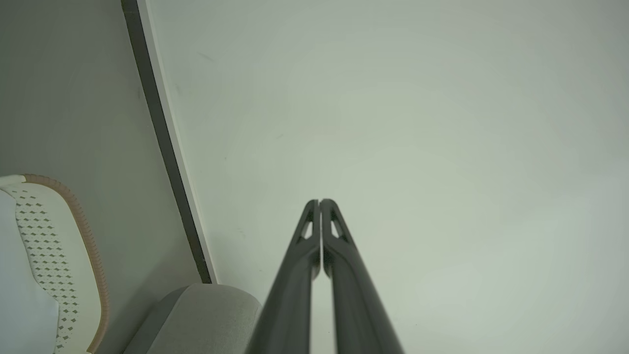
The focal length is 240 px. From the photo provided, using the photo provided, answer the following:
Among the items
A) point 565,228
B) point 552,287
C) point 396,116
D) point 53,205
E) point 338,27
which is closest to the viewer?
point 53,205

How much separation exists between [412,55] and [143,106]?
727mm

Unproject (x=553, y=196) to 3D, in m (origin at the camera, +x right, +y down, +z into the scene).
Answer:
(0.769, 0.027, 0.742)

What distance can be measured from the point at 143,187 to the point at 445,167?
34.62 inches

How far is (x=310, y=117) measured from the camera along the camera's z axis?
0.667 metres

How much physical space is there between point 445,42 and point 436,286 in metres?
0.865

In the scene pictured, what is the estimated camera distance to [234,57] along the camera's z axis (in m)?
0.604

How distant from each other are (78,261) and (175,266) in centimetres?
49.0

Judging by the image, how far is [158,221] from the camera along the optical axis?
72.5cm

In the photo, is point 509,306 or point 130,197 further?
point 509,306

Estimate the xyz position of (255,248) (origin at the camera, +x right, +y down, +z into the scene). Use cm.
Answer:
(-22.3, 22.7, 89.6)

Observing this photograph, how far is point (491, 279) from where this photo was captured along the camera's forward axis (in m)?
0.923

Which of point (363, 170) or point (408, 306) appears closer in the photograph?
point (363, 170)

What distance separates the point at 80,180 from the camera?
0.476m

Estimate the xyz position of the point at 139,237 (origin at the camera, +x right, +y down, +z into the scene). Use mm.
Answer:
(-486, 136, 649)

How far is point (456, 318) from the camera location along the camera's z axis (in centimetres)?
104.3

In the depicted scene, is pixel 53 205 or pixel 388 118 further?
pixel 388 118

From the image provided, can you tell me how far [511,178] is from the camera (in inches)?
28.51

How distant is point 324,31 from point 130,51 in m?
0.495

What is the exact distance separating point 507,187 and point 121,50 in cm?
114.7

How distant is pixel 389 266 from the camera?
913 millimetres

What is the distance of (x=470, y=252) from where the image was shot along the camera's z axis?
34.09 inches

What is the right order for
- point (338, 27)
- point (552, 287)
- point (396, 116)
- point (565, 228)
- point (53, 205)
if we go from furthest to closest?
point (552, 287), point (565, 228), point (396, 116), point (338, 27), point (53, 205)
